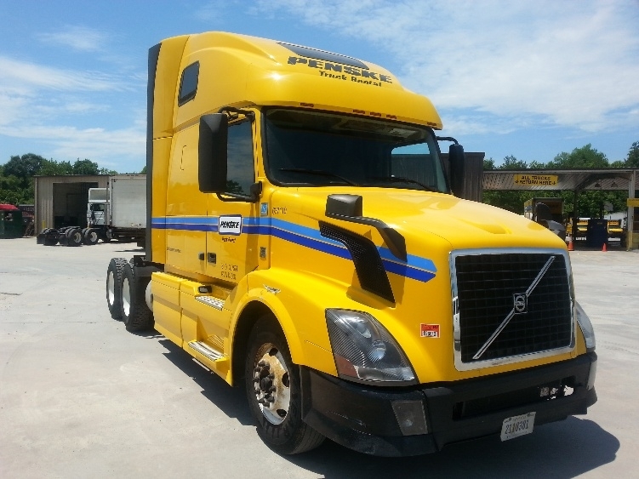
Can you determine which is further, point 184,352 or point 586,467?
point 184,352

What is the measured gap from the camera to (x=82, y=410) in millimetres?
5078

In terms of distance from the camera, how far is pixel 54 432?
4.58 meters

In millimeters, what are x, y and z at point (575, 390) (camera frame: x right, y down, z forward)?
(1783, 1055, 3949)

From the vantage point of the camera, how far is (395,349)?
3387mm

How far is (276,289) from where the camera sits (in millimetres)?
4109

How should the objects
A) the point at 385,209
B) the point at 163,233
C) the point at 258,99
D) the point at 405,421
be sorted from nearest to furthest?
the point at 405,421
the point at 385,209
the point at 258,99
the point at 163,233

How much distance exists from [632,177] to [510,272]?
31573mm

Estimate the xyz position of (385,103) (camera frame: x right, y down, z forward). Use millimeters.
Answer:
(596, -1239, 5160)

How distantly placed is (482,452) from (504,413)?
951 millimetres

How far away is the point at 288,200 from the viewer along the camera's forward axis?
434 centimetres

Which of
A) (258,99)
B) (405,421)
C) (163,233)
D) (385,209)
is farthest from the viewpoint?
(163,233)

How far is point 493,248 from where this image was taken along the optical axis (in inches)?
142

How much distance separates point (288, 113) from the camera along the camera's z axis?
471 cm

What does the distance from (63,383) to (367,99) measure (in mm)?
4175

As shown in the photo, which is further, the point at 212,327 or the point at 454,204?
the point at 212,327

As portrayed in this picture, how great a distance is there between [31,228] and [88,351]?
1622 inches

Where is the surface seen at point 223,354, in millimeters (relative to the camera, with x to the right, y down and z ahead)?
(-851, 1017, 5020)

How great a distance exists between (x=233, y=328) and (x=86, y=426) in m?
1.49

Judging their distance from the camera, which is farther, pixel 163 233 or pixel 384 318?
pixel 163 233

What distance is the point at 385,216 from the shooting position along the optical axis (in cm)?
383

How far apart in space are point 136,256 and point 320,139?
448 cm

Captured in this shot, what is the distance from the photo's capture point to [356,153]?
16.3 ft
